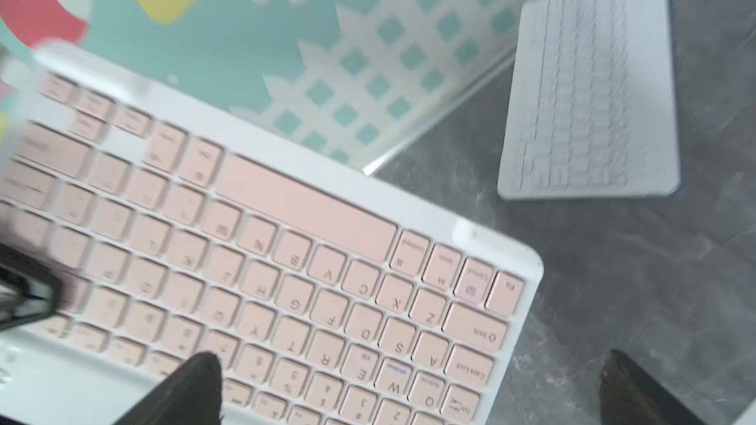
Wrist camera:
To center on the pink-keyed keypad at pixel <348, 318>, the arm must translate left.
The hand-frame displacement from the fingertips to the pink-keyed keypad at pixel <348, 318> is 0.032 m left, 0.074 m down and 0.087 m forward.
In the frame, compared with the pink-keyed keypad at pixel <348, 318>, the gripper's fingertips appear lower.
